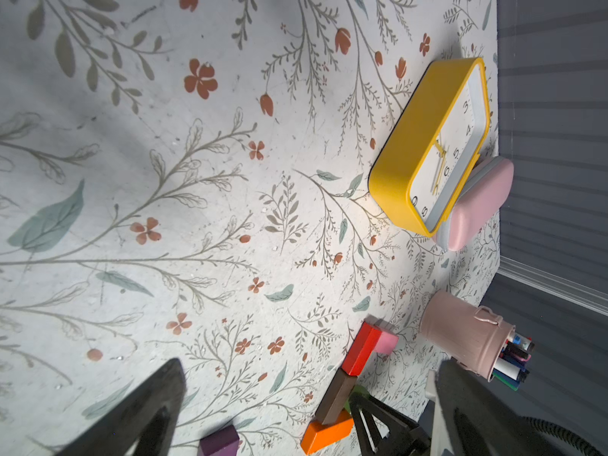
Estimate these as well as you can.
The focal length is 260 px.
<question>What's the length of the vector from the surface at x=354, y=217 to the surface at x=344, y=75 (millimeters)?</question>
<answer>Straight line: 112 mm.</answer>
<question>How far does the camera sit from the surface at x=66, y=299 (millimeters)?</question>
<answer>127 mm from the camera.</answer>
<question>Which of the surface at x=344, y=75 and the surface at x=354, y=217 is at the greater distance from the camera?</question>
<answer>The surface at x=354, y=217 is further.</answer>
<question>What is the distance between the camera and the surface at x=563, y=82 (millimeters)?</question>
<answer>About 343 mm from the camera.</answer>
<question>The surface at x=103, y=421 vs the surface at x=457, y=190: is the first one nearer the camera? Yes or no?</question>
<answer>yes</answer>
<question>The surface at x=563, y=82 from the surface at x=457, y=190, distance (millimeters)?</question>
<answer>Close to 255 mm.</answer>
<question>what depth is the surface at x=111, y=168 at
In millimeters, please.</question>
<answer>Roughly 122 mm.</answer>
